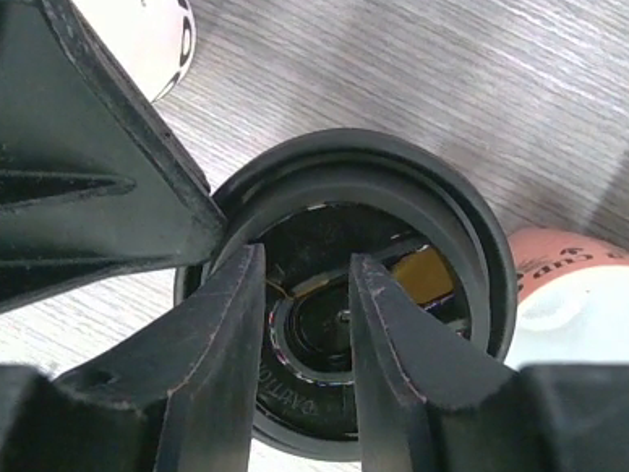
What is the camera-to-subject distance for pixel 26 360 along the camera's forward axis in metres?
0.310

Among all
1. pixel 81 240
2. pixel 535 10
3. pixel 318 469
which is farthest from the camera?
pixel 318 469

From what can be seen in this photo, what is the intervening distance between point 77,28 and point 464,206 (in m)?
0.098

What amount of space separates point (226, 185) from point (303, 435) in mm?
65

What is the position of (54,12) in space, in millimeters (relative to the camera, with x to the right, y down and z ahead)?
(-38, -33, 92)

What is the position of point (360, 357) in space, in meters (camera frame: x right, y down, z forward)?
(0.008, 0.021, 0.112)

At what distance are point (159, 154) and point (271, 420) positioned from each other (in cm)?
7.2

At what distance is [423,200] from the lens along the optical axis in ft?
0.491

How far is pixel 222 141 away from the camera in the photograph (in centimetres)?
27.3

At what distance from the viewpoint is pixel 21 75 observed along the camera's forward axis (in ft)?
0.330

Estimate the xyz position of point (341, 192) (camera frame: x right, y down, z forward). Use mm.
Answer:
(6, -10, 147)

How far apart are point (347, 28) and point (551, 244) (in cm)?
11.8

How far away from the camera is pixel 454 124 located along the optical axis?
262mm

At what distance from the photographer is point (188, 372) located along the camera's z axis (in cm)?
7.9

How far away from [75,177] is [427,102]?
6.87 inches

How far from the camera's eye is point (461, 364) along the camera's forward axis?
0.084m

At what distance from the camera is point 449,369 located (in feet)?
0.268

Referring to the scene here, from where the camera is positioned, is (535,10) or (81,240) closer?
(81,240)

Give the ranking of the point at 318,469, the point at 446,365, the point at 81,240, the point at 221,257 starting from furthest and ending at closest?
the point at 318,469 → the point at 221,257 → the point at 81,240 → the point at 446,365

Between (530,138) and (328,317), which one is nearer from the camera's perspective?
(328,317)

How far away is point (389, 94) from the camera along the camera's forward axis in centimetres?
26.1

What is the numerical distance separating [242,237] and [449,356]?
0.074 m

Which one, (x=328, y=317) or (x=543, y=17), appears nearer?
(x=328, y=317)
